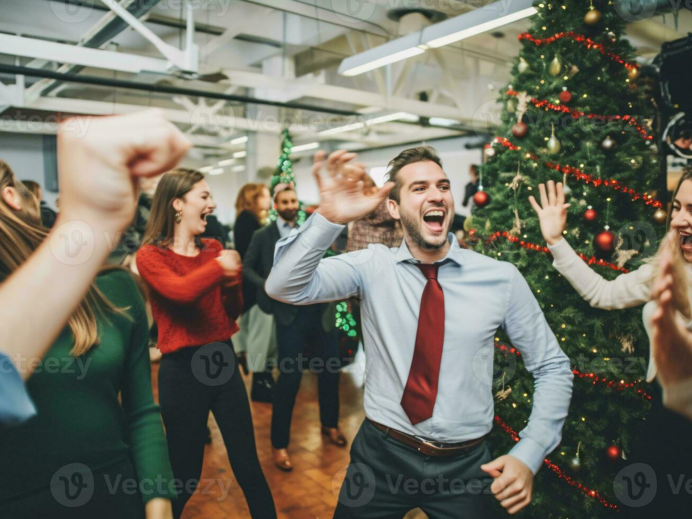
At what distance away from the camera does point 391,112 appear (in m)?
10.00

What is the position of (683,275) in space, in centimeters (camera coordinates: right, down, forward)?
(50, 2, 73)

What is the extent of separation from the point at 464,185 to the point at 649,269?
12.8 metres

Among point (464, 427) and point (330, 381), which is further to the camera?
point (330, 381)

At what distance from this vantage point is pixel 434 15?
6.73 m

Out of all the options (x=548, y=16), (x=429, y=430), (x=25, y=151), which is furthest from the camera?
(x=25, y=151)

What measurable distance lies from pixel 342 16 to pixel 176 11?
88.3 inches

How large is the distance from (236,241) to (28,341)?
416cm

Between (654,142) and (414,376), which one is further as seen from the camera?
(654,142)

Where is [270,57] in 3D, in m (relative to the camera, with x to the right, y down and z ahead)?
(-1.36, -3.62, 8.57)

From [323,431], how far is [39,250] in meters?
3.54

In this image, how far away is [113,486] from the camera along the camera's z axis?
105 cm

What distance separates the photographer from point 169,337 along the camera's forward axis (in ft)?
7.25

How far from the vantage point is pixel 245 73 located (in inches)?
272

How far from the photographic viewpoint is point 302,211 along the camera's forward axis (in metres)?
4.52

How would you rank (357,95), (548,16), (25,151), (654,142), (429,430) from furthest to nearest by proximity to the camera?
(25,151), (357,95), (654,142), (548,16), (429,430)

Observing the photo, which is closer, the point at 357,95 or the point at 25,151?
the point at 357,95

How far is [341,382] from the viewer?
5.10m

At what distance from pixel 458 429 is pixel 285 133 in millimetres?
4101

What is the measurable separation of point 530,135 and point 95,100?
11024 mm

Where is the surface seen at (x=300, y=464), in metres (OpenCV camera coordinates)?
(-0.32, 1.42, 3.31)

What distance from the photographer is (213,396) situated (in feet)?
7.21

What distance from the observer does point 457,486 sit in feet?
5.03
